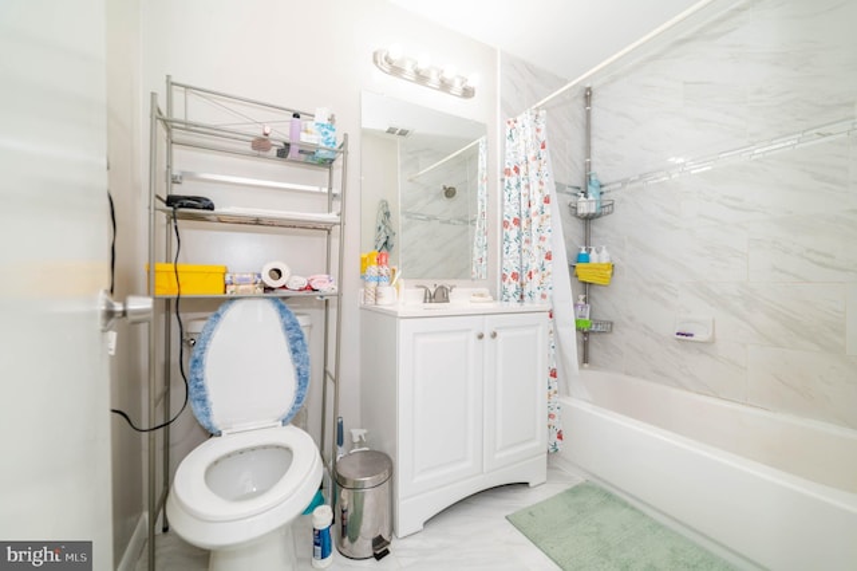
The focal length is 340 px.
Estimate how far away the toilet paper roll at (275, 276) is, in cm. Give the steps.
Opposite edges: (260, 275), (290, 275)
Actual size: about 12.4 cm
Size in pixels = 290 - 260 = 30 px
Depth = focal length * actual size / size in pixels = 340 * 12.4 / 30 = 140.5 cm
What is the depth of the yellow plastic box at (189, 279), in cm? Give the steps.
Opposite edges: (154, 279), (225, 279)
Actual size: about 25.9 cm
Size in pixels = 225 - 154 = 71 px
Depth = focal length * actual size / size in pixels = 340 * 25.9 / 71 = 124.0 cm
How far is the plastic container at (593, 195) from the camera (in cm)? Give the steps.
Opposite edges: (594, 171), (594, 214)
Actual size: about 31.5 cm
Size in pixels = 214 - 171 = 43 px
Depth = focal length * actual size / size in pixels = 340 * 31.5 / 43 = 249.1 cm
